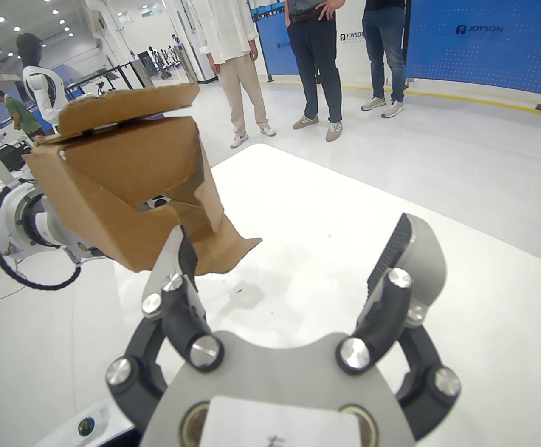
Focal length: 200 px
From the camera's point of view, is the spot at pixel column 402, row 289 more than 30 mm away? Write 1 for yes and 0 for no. 1
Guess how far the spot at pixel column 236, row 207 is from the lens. 554 mm
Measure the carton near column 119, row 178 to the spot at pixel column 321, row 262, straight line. 347 mm
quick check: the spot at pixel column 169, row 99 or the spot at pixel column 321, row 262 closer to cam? The spot at pixel column 169, row 99
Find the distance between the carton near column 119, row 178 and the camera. 112 mm
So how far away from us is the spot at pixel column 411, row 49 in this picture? 2088 mm
